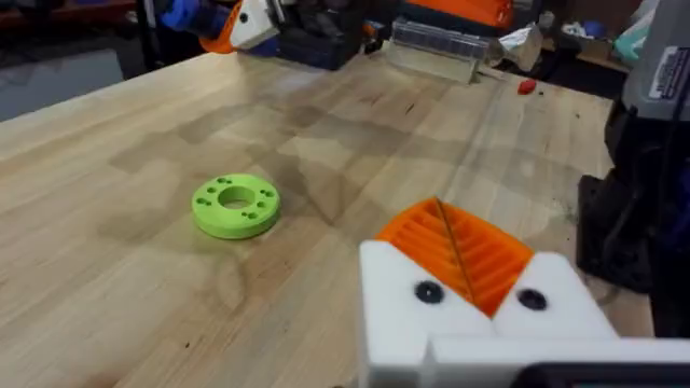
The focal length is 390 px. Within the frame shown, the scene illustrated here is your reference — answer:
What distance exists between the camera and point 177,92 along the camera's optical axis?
63.8 centimetres

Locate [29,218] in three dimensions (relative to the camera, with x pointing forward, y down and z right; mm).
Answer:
(385, 20, -306)

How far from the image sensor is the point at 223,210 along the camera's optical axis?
0.393m

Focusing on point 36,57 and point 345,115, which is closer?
point 345,115

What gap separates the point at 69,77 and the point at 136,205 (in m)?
1.268

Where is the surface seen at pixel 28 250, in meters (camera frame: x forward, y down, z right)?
(0.354, 0.047, -0.282)

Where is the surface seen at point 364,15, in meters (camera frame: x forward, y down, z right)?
(0.879, -0.408, 0.051)

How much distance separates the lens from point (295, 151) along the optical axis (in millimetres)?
536

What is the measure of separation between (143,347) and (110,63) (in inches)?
56.75

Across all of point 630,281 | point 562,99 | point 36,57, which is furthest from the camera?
point 36,57

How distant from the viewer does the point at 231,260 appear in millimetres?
370

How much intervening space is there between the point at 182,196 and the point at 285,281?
16.5cm

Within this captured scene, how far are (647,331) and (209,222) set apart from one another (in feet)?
1.385

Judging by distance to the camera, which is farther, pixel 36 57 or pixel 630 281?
pixel 36 57

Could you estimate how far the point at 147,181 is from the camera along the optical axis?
0.450m

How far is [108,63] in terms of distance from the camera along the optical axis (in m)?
1.410

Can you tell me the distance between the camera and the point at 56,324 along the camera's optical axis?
301 mm

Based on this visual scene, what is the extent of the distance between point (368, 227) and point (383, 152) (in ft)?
0.545

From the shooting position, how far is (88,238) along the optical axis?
0.373 m

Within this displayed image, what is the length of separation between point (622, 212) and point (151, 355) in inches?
17.57

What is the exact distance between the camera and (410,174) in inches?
20.64

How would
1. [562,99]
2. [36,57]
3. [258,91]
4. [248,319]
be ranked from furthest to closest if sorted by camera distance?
[36,57], [562,99], [258,91], [248,319]
